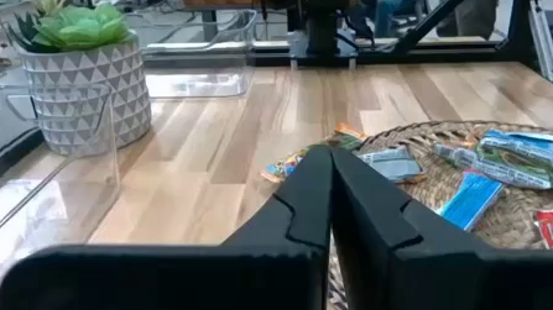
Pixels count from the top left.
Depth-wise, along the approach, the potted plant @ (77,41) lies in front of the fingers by 33 centimetres.
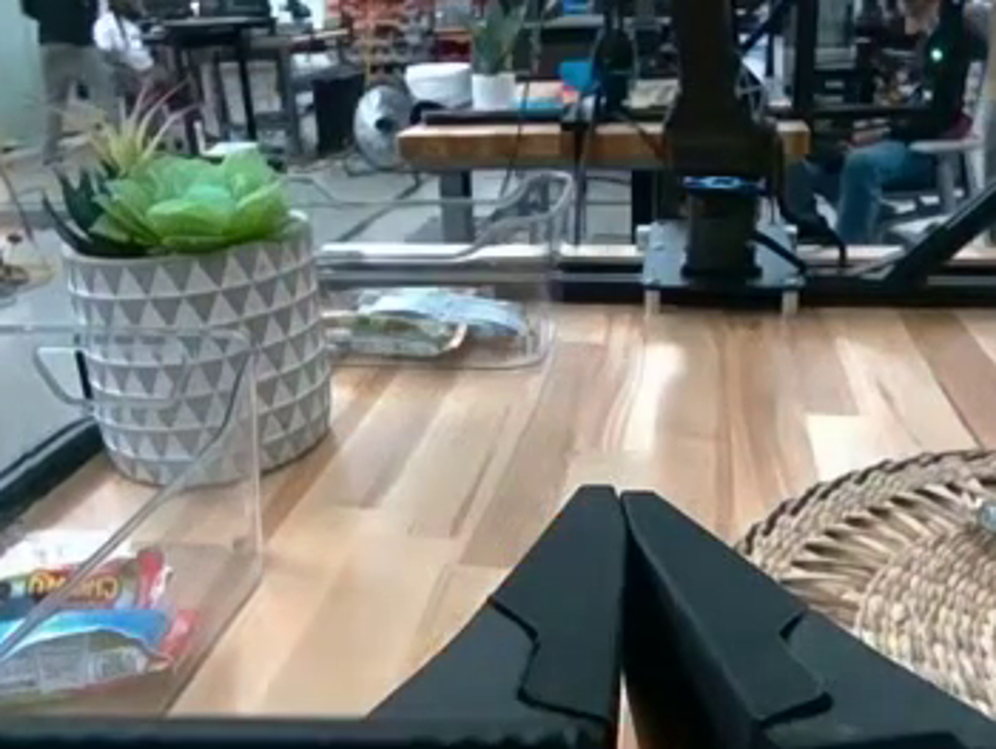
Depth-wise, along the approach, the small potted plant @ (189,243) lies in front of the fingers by 36 centimetres.
